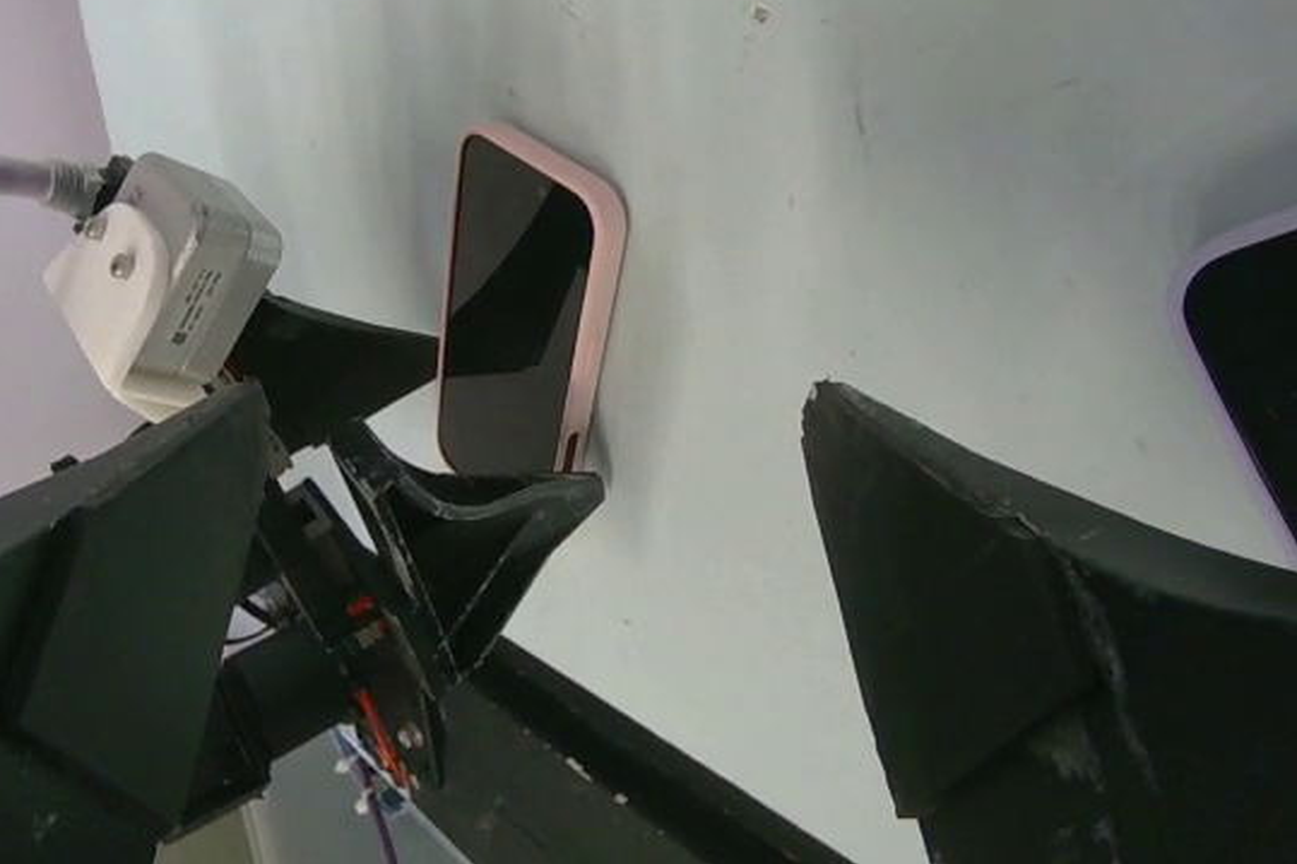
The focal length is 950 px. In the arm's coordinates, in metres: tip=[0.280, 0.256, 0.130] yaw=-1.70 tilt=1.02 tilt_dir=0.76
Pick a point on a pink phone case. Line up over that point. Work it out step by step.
Pink phone case: pixel (609, 217)
Spot straight below the gripper: (921, 269)
Gap right in the image ~ -0.097 m
Gap up in the image ~ -0.006 m (measured parallel to the ground, though from here the point appears above the landing spot)
Image right, in the arm's axes = (cos(yaw), sin(yaw)) = (cos(-1.70), sin(-1.70)) = (-0.129, -0.992)
Image up, in the arm's axes = (-sin(yaw), cos(yaw)) = (0.992, -0.129)
Move = gap right * image right + gap up * image up = -0.097 * (-0.129, -0.992) + (-0.006) * (0.992, -0.129) = (0.007, 0.097) m
Target = tip + move = (0.280, 0.256) + (0.007, 0.097) = (0.287, 0.353) m
Length of the move = sqrt(0.007**2 + 0.097**2) = 0.097 m
Lined up before the move (within 0.02 m)? 0.097 >= 0.02, so no
